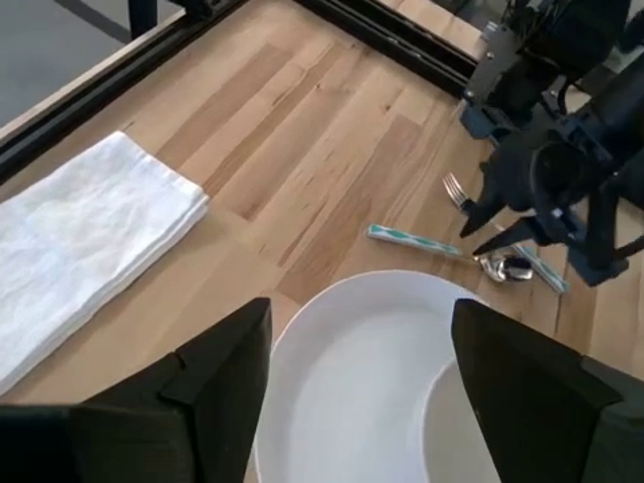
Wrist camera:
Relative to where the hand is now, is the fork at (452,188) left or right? Going by the photo, right.
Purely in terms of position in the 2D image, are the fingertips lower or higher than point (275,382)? The fingertips are higher in the 2D image.
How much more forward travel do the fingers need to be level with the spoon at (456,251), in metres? 0.334 metres along the approach axis.
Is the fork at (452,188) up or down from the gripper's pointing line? Go down.
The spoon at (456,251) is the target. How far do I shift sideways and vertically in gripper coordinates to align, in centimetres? Move 12.0 centimetres right and 10.7 centimetres down.
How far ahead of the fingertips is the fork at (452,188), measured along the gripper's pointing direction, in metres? Approximately 0.404 metres.
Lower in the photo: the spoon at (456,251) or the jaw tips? The jaw tips are lower in the photo.
